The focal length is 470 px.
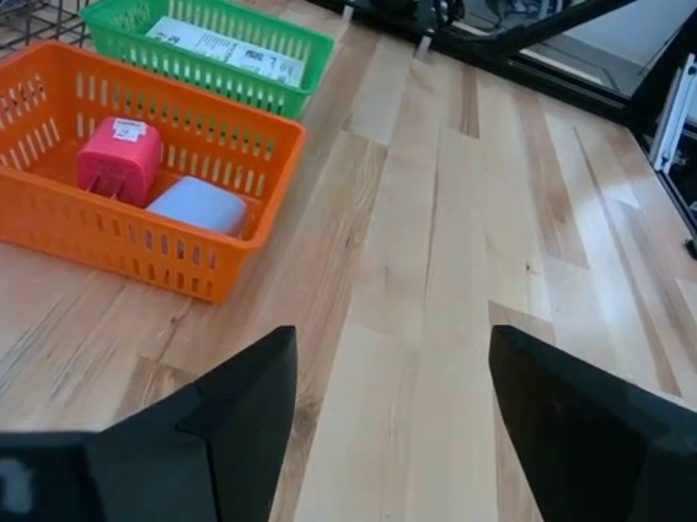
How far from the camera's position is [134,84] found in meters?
0.265

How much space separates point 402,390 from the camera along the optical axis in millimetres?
236

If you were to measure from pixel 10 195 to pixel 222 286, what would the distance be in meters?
0.093

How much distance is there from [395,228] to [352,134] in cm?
11.9

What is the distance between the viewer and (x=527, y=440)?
8.8cm

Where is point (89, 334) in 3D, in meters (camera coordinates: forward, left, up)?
(0.208, 0.114, -0.032)

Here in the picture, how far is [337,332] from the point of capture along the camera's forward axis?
0.249m

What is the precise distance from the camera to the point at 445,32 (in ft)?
2.052

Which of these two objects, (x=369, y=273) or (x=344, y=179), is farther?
(x=344, y=179)

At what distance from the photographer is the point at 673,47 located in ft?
1.911

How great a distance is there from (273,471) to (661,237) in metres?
0.479

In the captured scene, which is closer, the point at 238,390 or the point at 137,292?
the point at 238,390

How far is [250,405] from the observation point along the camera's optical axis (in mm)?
72

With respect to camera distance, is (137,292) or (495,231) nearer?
(137,292)

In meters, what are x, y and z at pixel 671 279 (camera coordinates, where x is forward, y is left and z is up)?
(0.393, -0.275, -0.016)

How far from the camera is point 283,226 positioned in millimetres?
296

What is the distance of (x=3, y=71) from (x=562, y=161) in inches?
18.86
